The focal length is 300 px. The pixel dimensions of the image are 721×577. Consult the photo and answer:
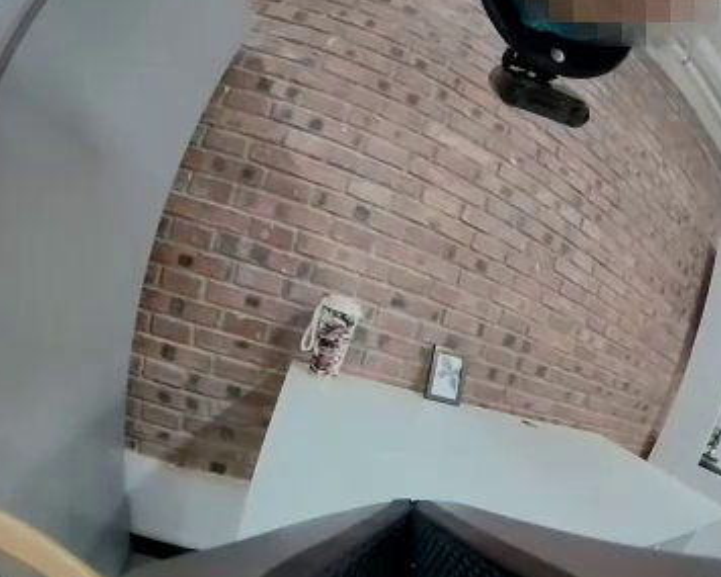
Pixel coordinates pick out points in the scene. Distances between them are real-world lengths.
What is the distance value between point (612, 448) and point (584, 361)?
32.8 centimetres

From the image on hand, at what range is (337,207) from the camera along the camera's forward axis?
0.757 m

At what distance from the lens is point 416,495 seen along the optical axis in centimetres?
30.2

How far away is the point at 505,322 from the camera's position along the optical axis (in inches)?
33.02

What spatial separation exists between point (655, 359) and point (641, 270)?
44.3 centimetres

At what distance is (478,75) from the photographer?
0.796 metres

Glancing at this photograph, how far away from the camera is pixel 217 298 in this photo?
0.724m

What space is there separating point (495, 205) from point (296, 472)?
2.668 feet

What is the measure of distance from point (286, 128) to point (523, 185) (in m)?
0.652

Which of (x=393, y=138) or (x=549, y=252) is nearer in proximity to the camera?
(x=393, y=138)

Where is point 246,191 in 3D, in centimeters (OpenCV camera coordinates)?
(-26.8, -23.2, 72.6)

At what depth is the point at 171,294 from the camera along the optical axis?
707 mm

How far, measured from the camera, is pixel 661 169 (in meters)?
0.931

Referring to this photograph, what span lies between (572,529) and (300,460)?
0.379 metres

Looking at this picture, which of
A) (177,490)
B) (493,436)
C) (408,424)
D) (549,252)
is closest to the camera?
(408,424)

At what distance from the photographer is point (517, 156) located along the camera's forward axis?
82.3 centimetres

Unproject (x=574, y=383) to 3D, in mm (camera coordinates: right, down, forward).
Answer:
(758, 313, 896)

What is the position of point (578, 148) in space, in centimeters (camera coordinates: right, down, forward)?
(68.5, -49.8, 85.6)

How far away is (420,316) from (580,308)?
58.4 centimetres

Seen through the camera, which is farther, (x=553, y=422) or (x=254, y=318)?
(x=553, y=422)

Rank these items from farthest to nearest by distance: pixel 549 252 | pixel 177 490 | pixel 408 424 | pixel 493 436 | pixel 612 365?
pixel 612 365 → pixel 549 252 → pixel 177 490 → pixel 493 436 → pixel 408 424

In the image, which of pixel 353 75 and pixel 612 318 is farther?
pixel 612 318

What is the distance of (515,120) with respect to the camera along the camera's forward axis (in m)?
0.818
